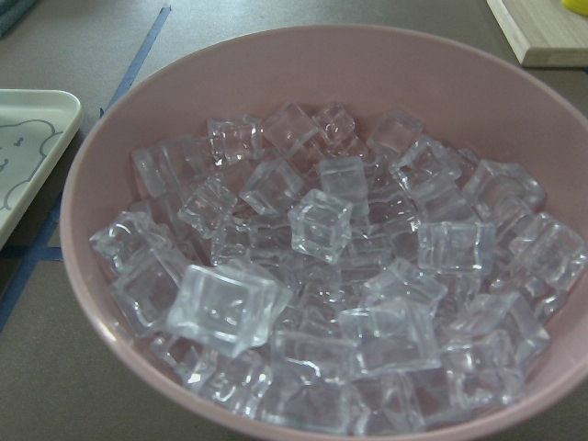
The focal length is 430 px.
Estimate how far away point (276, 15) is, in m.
0.441
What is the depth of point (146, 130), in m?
0.200
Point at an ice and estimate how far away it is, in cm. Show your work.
Location: (319, 220)
Endpoints: (289, 213), (350, 237)
Size in pixels = sqrt((350 - 289)^2 + (237 - 213)^2) = 66 px
Physical size ≈ 3.0 cm
Depth = focal length * physical size / size in pixels = 430 * 3.0 / 66 = 19.5 cm
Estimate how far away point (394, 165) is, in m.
0.224
